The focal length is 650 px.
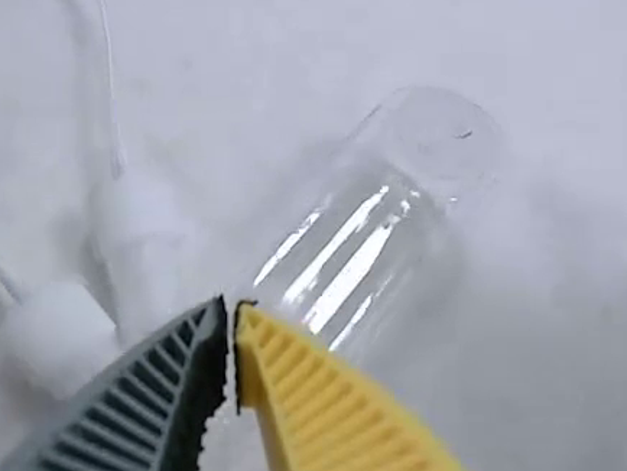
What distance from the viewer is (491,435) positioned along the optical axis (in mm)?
193

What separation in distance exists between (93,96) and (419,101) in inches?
4.48

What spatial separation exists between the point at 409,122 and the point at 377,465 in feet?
0.524

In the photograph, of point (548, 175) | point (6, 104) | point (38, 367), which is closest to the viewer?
point (38, 367)

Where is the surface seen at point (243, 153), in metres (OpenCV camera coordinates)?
(-0.023, -0.026, 0.208)

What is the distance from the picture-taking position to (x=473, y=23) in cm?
26.2

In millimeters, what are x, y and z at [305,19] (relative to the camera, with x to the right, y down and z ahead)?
(-3, -80, 240)

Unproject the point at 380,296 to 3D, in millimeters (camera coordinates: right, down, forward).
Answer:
(20, 19, 202)

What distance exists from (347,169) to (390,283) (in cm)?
4.1

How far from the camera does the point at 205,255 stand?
191mm

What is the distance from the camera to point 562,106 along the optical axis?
255mm

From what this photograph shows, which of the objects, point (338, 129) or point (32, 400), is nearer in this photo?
point (32, 400)

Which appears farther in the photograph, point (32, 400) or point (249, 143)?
point (249, 143)

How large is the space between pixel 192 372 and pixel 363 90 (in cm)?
14.9

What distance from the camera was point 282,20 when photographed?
0.237 metres

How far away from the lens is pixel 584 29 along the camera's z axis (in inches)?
10.94

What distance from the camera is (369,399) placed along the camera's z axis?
0.105 m

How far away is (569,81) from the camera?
0.262 meters

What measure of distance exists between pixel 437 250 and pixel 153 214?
0.091 m

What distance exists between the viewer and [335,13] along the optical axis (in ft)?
0.806

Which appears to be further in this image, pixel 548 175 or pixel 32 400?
pixel 548 175

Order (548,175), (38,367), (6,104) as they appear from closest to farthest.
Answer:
1. (38,367)
2. (6,104)
3. (548,175)

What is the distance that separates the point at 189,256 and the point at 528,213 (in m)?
0.118
